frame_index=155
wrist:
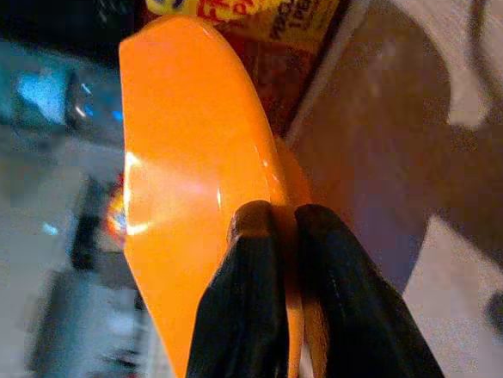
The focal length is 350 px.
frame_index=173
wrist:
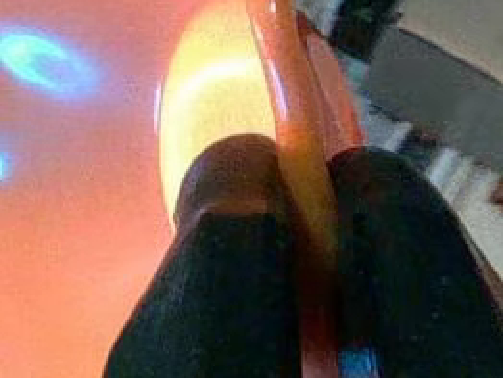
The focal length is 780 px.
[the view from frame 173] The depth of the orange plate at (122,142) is 20cm.
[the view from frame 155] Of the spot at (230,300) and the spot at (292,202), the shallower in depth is the spot at (230,300).
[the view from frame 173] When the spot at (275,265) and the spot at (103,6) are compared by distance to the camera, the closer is the spot at (275,265).
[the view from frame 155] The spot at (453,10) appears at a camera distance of 11cm.
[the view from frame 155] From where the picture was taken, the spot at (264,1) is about 18cm away.
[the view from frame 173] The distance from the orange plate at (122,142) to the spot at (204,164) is 12cm.
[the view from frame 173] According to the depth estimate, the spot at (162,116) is 19cm from the camera.
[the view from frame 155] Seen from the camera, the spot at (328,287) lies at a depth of 7cm.
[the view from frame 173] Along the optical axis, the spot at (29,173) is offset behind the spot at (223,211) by 14cm.
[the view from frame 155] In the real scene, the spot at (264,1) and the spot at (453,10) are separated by 10cm, point to point.
